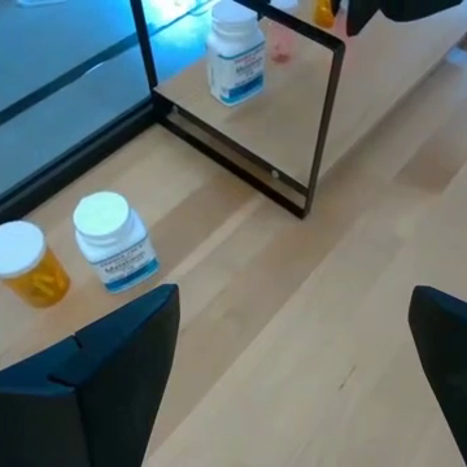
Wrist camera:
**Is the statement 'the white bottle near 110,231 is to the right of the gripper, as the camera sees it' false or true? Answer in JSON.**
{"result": "false"}

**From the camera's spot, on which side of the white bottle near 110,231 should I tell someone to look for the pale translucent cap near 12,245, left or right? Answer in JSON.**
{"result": "left"}

